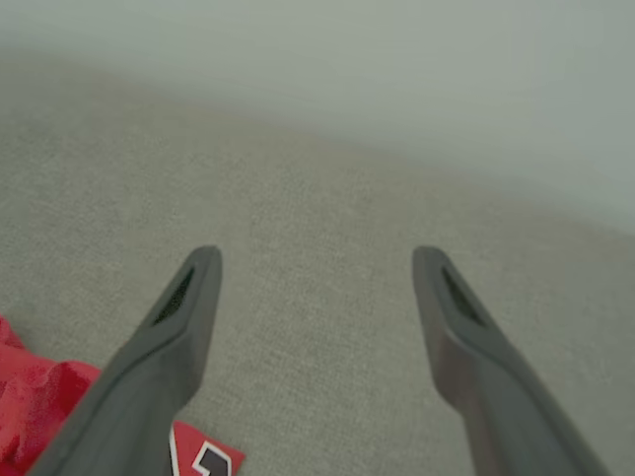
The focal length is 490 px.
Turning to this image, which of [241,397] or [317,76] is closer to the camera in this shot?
[241,397]

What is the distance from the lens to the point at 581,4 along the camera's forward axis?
43.9 cm

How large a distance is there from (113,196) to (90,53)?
0.421 meters

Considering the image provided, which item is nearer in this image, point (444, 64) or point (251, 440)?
point (251, 440)

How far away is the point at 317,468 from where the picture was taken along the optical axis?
0.271 m

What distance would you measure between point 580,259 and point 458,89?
0.235 meters

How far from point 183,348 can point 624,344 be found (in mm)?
365

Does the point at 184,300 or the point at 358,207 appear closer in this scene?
the point at 184,300

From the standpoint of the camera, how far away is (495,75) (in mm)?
512

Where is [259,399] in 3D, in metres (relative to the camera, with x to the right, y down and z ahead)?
(-0.035, 0.097, 0.291)

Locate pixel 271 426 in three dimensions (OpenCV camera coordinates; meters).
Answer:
(-0.027, 0.110, 0.283)

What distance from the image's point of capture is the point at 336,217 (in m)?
0.400

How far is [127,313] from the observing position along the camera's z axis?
1.052 feet

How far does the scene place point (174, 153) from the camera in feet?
1.440

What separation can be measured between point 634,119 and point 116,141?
51.2 cm

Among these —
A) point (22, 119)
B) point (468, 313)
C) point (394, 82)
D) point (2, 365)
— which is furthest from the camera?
point (394, 82)

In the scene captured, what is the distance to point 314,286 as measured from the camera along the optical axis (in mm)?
348

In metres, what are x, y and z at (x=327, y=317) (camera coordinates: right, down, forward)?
(0.007, 0.054, 0.332)

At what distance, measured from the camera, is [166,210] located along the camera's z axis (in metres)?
0.386

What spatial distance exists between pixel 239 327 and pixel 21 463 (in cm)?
14.2

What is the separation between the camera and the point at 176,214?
0.384m

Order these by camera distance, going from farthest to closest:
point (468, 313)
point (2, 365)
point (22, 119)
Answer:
point (22, 119) > point (2, 365) > point (468, 313)

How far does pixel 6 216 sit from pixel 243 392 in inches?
9.28
